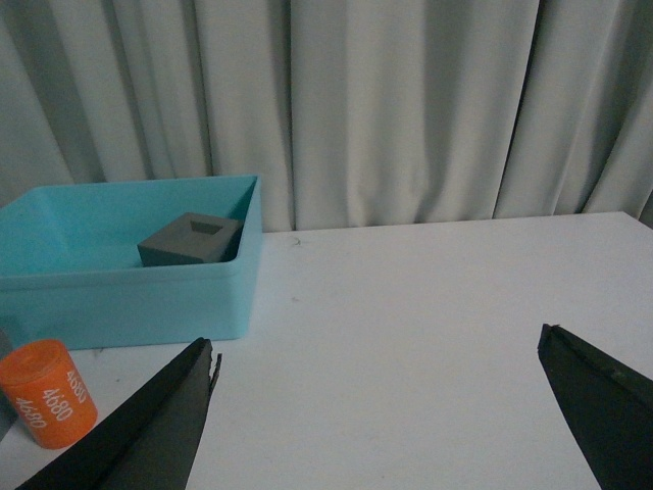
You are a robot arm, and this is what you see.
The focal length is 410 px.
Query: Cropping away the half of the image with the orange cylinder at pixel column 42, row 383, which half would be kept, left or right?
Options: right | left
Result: right
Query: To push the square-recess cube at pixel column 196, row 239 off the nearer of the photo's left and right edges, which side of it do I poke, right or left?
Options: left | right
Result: right
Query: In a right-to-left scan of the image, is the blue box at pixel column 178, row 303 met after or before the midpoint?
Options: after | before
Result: after
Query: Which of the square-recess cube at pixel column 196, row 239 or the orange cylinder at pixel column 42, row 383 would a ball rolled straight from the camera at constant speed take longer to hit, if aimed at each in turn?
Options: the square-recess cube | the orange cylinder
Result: the square-recess cube
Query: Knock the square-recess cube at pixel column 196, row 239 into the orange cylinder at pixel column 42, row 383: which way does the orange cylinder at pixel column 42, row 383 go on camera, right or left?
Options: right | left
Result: left
